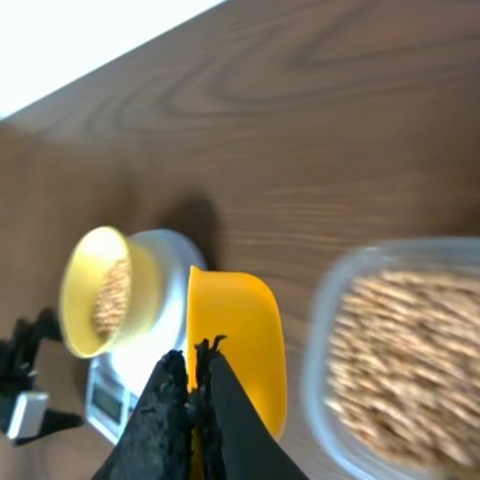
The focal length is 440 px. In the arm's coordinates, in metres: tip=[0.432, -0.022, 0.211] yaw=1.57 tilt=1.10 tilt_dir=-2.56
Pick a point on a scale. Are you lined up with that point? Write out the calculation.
Scale: pixel (120, 370)
Where the gripper would land if it went straight down: (447, 412)
Error right in the picture ≈ -0.300 m
Error up in the picture ≈ 0.045 m
Picture right, in the arm's axes = (cos(yaw), sin(yaw)) = (cos(1.57), sin(1.57)) = (0.001, 1.000)
Picture up, in the arm's axes = (-sin(yaw), cos(yaw)) = (-1.000, 0.001)
Move = error right * picture right + error up * picture up = -0.300 * (0.001, 1.000) + 0.045 * (-1.000, 0.001) = (-0.045, -0.300) m
Goal = tip + move = (0.432, -0.022) + (-0.045, -0.300) = (0.387, -0.322) m
Distance to move = sqrt((-0.045)^2 + (-0.300)^2) = 0.303 m
Lined up (within 0.02 m)? 0.303 >= 0.02, so no
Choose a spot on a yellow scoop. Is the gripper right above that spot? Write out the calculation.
Yellow scoop: pixel (225, 318)
Where the gripper would land if it went straight down: (447, 412)
Error right in the picture ≈ 0.002 m
Error up in the picture ≈ 0.018 m
Picture right, in the arm's axes = (cos(yaw), sin(yaw)) = (cos(1.57), sin(1.57)) = (0.001, 1.000)
Picture up, in the arm's axes = (-sin(yaw), cos(yaw)) = (-1.000, 0.001)
Move = error right * picture right + error up * picture up = 0.002 * (0.001, 1.000) + 0.018 * (-1.000, 0.001) = (-0.018, 0.002) m
Goal = tip + move = (0.432, -0.022) + (-0.018, 0.002) = (0.414, -0.020) m
Distance to move = sqrt((-0.018)^2 + 0.002^2) = 0.018 m
Lined up (within 0.02 m)? 0.018 < 0.02, so yes
